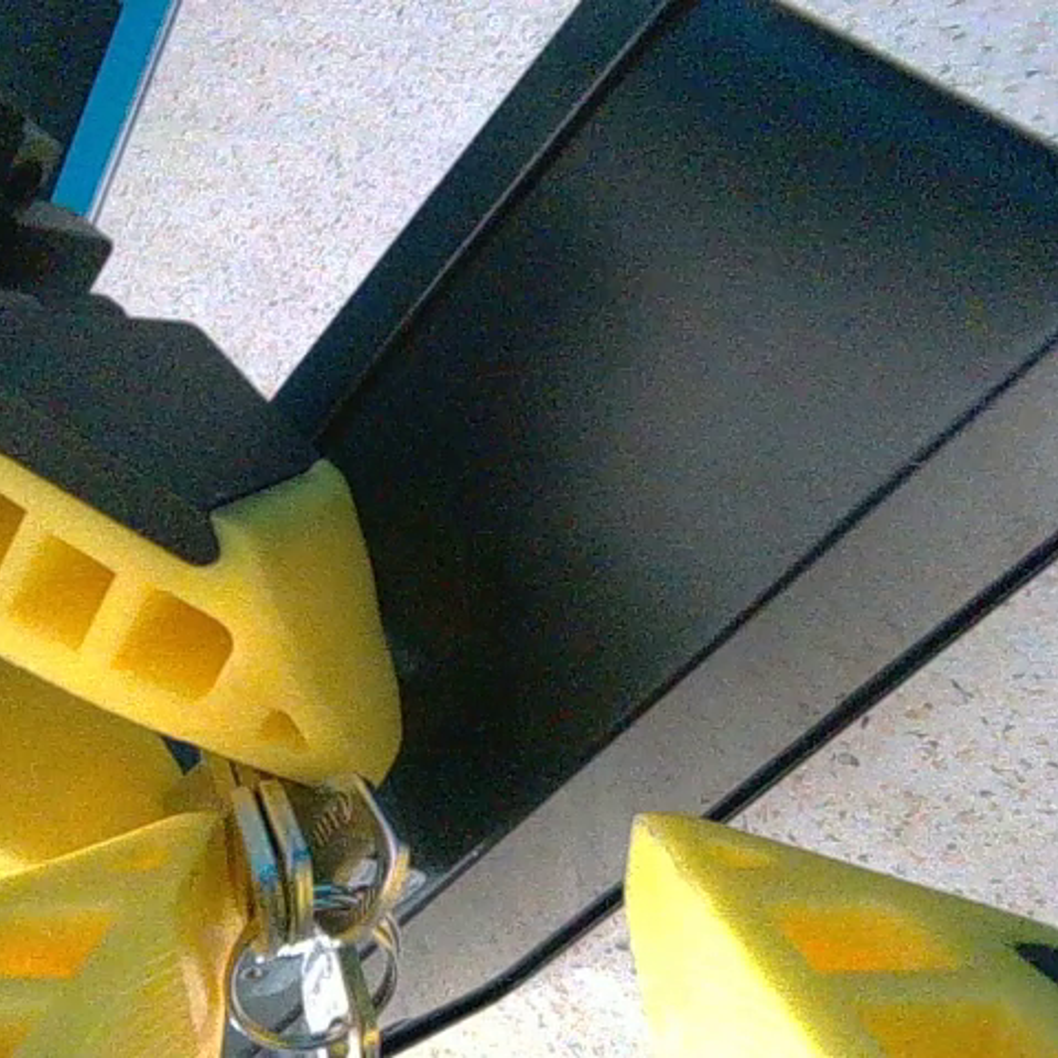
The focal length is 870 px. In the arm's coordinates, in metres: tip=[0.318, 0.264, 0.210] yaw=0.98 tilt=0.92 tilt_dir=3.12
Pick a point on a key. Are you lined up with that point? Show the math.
Key: at (336, 827)
Where the gripper would land if lowered vertically: (837, 807)
Gap right in the image ≈ -0.012 m
Gap up in the image ≈ 0.004 m
Image right, in the arm's axes = (cos(yaw), sin(yaw)) = (cos(0.98), sin(0.98)) = (0.557, 0.830)
Image up, in the arm's axes = (-sin(yaw), cos(yaw)) = (-0.830, 0.557)
Move = gap right × image right + gap up × image up = -0.012 × (0.557, 0.830) + 0.004 × (-0.830, 0.557) = (-0.010, -0.008) m
Target = tip + move = (0.318, 0.264) + (-0.010, -0.008) = (0.308, 0.256) m
Length of the move = √((-0.010)² + (-0.008)²) = 0.013 m
Lined up (within 0.02 m)? 0.013 < 0.02, so yes
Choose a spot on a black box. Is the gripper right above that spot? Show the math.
Black box: at (706, 397)
Where the gripper would land if lowered vertically: (837, 807)
Gap right in the image ≈ 0.028 m (measured parallel to the ground, though from here the point appears left of the landing spot)
Gap up in the image ≈ 0.055 m
Image right, in the arm's axes = (cos(yaw), sin(yaw)) = (cos(0.98), sin(0.98)) = (0.557, 0.830)
Image up, in the arm's axes = (-sin(yaw), cos(yaw)) = (-0.830, 0.557)
Move = gap right × image right + gap up × image up = 0.028 × (0.557, 0.830) + 0.055 × (-0.830, 0.557) = (-0.030, 0.054) m
Target = tip + move = (0.318, 0.264) + (-0.030, 0.054) = (0.288, 0.318) m
Length of the move = √((-0.030)² + 0.054²) = 0.062 m
Lined up (within 0.02 m)? 0.062 ≥ 0.02, so no
